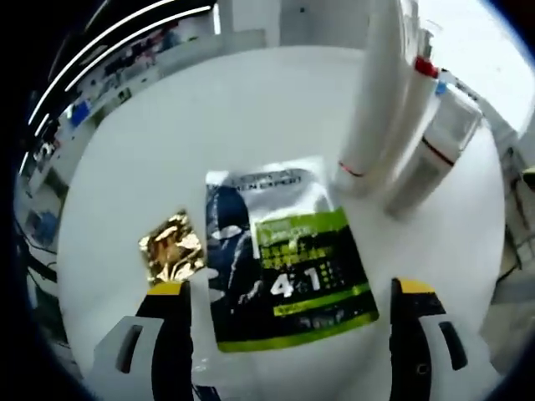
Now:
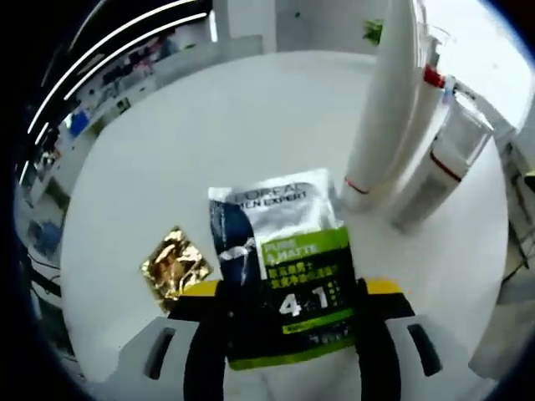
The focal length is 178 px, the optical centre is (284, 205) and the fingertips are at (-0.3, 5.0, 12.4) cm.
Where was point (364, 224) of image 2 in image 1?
[359, 208]
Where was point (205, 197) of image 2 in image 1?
[202, 181]
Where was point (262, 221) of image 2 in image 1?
[257, 203]
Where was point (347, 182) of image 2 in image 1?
[342, 166]
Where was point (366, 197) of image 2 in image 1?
[361, 180]
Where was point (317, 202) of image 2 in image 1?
[312, 186]
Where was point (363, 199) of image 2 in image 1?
[357, 182]
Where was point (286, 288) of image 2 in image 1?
[278, 268]
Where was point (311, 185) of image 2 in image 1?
[306, 170]
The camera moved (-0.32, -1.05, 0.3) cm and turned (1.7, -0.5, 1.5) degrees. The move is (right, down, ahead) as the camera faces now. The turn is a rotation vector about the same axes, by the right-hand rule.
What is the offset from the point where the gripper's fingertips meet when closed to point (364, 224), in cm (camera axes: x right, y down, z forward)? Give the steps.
Same point in image 1: (359, 208)
Lens distortion: too large to triangulate
Estimated depth: about 14.6 cm
Right of the camera: about 7.0 cm
Down from the camera: about 1.6 cm
From the fingertips = (right, down, depth) - fingertips = (7.0, 1.6, 14.6) - (-0.3, 5.0, 12.4) = (7.3, -3.4, 2.2) cm
Would the fingertips close on that exact spot? no
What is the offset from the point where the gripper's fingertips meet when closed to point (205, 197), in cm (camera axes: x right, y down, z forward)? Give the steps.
Same point in image 1: (202, 181)
Lens distortion: small
Without the rotation = (202, 181) rotated by (-1.7, 0.5, -1.5) degrees = (204, 189)
Shift in y = 189 - 197 = -8 px, too small to triangulate
Estimated depth: about 16.9 cm
Right of the camera: about -8.1 cm
Down from the camera: about -0.8 cm
From the fingertips = (right, down, depth) - fingertips = (-8.1, -0.8, 16.9) - (-0.3, 5.0, 12.4) = (-7.8, -5.8, 4.5) cm
Would the fingertips close on that exact spot? no
